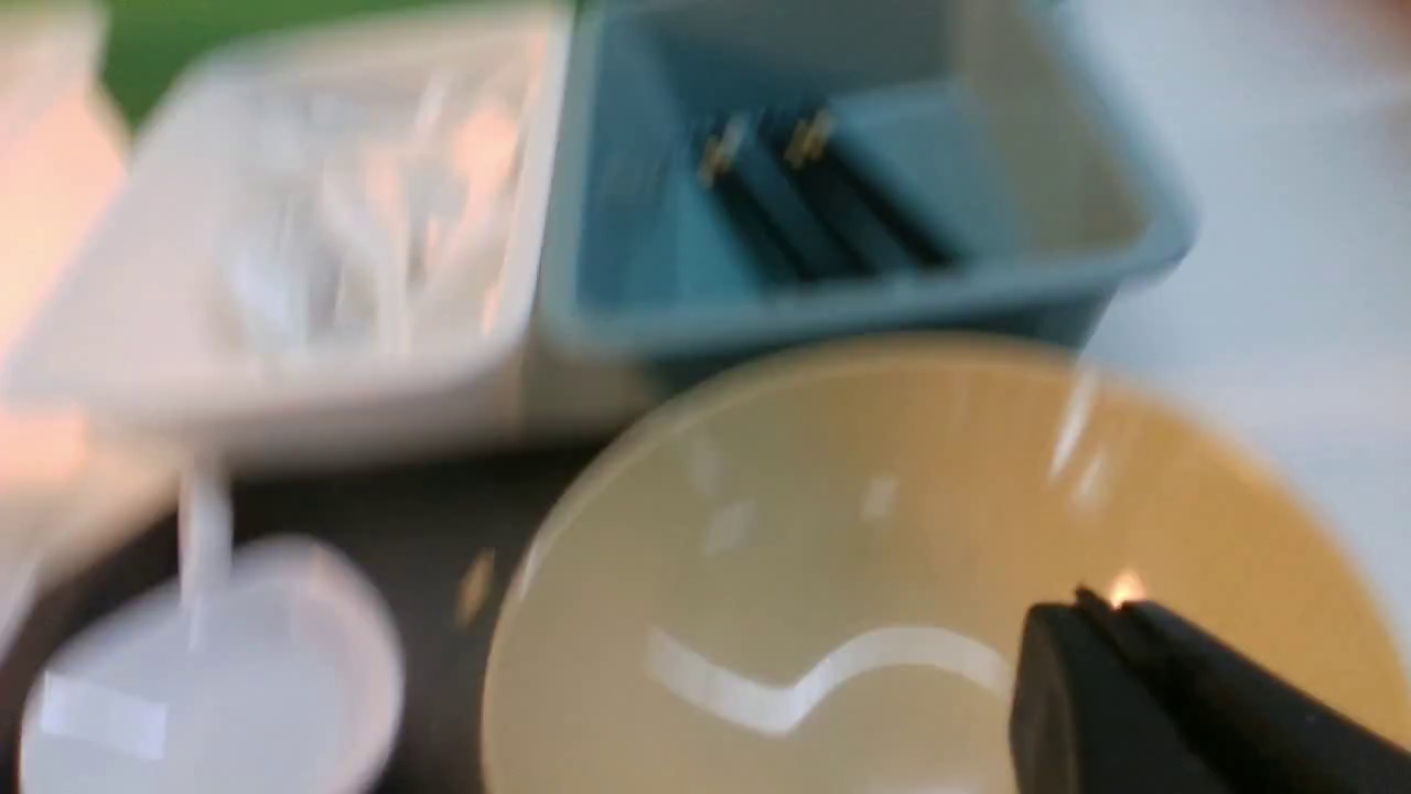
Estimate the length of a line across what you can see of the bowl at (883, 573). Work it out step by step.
Physical span ≈ 21.6 cm
Edge pixels: (523, 565), (1354, 565)
Span in pixels = 1354 - 523 = 831 px
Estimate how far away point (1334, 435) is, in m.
0.365
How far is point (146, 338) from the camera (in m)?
0.452
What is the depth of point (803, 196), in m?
0.497
